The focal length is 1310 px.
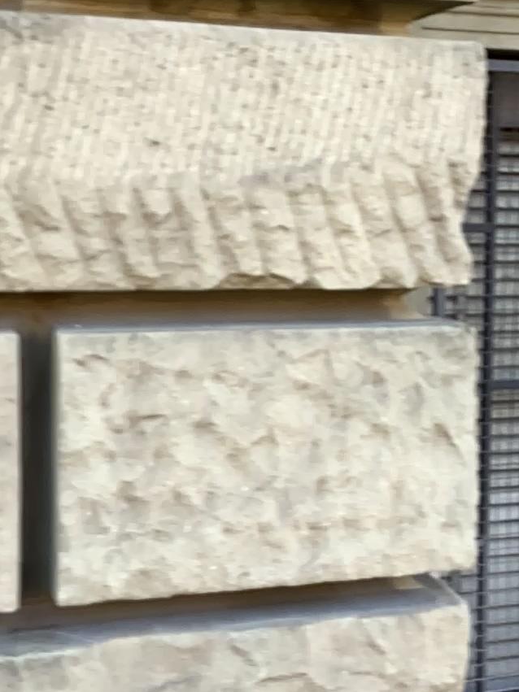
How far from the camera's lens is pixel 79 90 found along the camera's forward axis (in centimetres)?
206

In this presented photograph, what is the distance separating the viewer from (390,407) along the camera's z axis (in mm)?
2262

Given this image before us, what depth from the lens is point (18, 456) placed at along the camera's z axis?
211cm

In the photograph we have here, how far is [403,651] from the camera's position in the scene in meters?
2.33

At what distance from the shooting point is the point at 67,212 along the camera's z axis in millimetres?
2066

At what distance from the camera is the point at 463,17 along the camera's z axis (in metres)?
2.47

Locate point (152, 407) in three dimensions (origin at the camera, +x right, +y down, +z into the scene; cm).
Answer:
(-17, 10, 214)

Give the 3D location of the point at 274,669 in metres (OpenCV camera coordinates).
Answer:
(0.03, 0.54, 2.24)

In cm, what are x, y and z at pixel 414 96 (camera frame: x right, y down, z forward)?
(27, -43, 223)

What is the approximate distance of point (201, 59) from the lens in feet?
6.93

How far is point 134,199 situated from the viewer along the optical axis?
2.10 m

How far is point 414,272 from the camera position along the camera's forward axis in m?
2.26
